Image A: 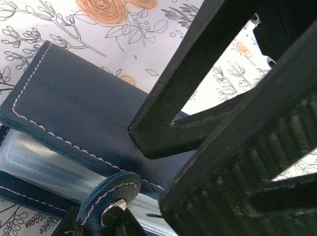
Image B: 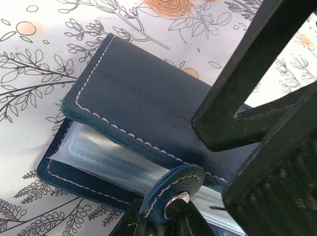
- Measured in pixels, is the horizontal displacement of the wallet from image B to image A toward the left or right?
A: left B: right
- A
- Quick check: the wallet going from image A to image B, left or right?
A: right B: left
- A
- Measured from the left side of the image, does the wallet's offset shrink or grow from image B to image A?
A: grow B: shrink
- B
